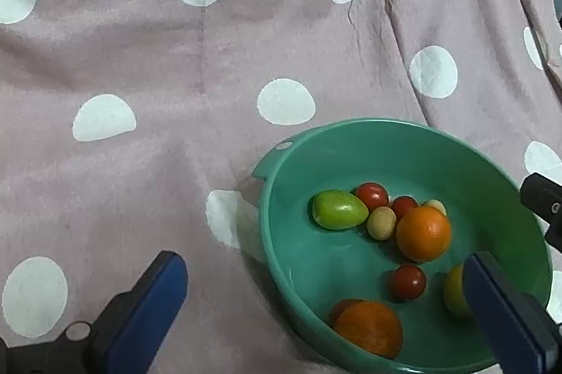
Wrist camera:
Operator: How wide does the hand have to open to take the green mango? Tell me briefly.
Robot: 0.032 metres, roughly.
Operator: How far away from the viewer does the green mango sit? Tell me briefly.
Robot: 0.284 metres from the camera.
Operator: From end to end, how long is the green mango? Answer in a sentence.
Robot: It's about 0.047 metres long.
